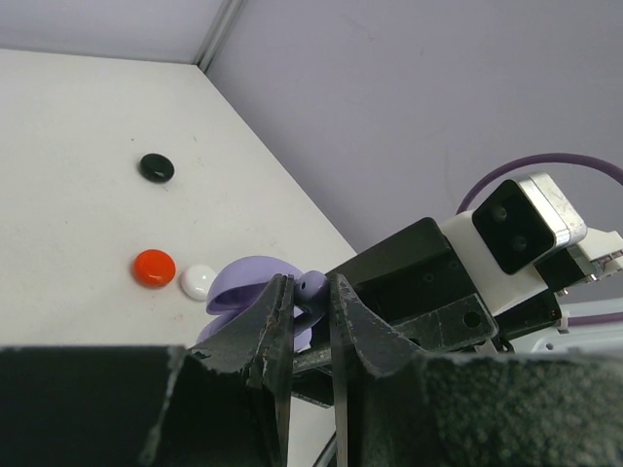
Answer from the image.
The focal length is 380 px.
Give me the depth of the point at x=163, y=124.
About 0.644 metres.
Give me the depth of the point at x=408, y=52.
About 0.651 metres.
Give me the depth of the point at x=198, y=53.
About 0.831 metres.
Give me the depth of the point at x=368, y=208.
About 0.771 metres.
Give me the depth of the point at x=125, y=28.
About 0.657 metres.
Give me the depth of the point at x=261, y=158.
About 0.766 metres.
